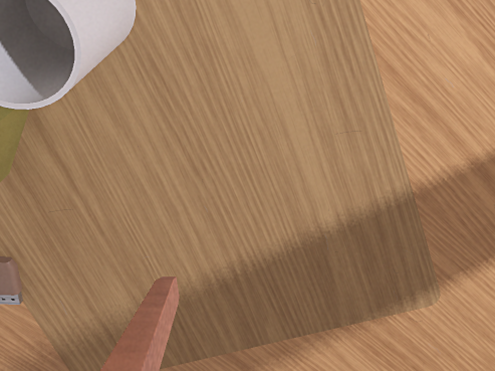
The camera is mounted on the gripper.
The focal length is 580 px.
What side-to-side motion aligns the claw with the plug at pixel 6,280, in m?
0.247 to the left
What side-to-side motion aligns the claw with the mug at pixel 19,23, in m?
0.189 to the left
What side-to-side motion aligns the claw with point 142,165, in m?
0.137 to the left
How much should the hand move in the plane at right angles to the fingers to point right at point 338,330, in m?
0.000 to the left, then 0.287 down
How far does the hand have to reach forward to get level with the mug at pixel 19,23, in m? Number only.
0.251
